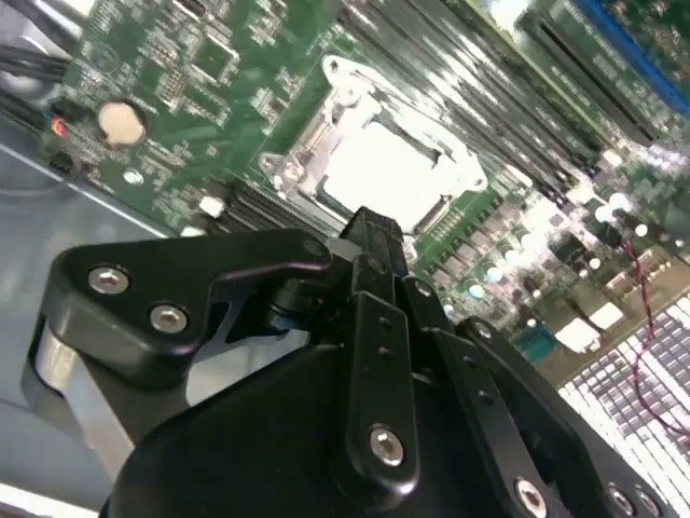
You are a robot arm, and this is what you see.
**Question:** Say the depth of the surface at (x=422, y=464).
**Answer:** It's 7.2 centimeters away.

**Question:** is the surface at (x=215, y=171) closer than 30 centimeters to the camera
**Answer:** Yes

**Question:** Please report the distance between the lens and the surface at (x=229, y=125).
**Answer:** Somewhere near 21.0 centimeters.

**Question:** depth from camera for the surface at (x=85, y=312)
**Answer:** Around 6.6 centimeters.

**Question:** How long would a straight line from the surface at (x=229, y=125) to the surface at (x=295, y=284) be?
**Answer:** Roughly 13.2 centimeters.

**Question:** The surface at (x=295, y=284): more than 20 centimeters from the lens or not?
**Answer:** No

